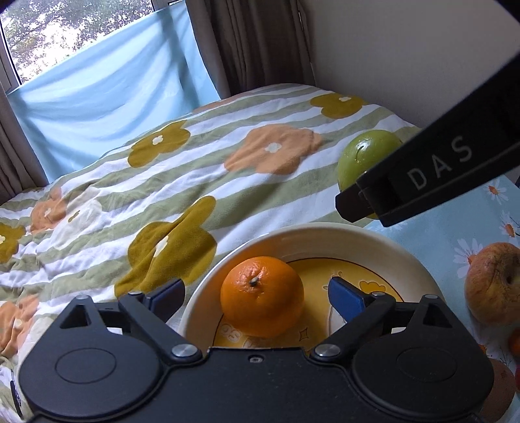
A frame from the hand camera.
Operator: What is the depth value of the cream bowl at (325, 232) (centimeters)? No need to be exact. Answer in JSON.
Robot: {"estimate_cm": 20}
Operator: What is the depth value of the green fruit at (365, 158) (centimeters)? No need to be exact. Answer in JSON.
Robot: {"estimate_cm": 12}
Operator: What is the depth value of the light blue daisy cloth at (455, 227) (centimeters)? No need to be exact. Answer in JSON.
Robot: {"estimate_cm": 20}
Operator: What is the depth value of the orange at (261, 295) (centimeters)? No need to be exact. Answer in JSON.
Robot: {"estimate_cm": 15}
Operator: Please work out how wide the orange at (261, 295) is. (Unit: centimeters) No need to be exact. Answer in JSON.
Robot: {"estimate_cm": 6}
